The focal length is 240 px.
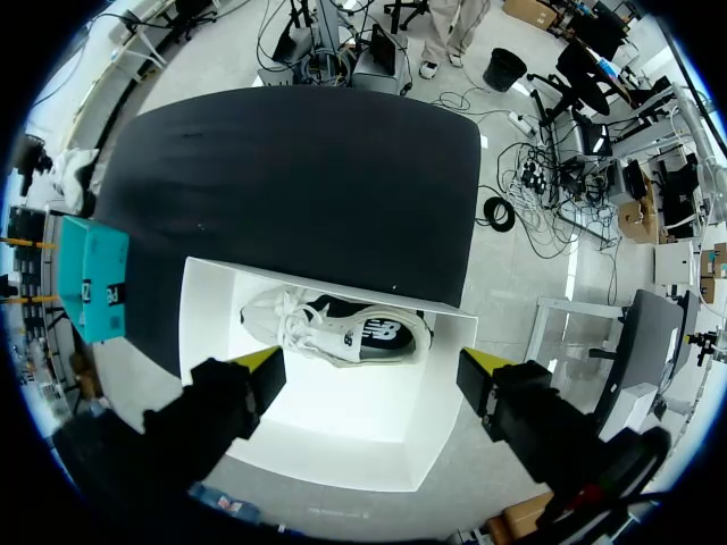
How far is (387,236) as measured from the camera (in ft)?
1.296

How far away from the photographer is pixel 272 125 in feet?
1.305

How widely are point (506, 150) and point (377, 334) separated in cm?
145.1

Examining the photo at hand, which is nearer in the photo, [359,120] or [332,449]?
[332,449]

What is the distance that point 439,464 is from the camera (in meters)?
1.146

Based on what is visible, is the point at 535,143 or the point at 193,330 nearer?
the point at 193,330

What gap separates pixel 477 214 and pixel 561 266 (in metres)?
0.723

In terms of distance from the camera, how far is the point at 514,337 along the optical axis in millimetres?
1175

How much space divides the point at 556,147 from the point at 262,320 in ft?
6.094

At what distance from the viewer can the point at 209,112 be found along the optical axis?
0.397m

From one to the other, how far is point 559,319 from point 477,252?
778 millimetres

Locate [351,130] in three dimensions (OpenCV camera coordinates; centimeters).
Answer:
(-3.2, -26.1, 39.9)

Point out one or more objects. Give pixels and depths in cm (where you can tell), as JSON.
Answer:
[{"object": "teal shoebox", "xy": [98, 279]}, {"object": "white box", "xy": [341, 401], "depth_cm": 38.3}]

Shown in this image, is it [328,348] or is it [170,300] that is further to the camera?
[170,300]

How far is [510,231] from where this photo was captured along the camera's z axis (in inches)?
46.55

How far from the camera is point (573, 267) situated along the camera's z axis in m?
1.185

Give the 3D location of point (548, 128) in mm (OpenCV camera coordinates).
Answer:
(1306, -1011, 1144)

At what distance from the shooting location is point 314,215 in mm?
395
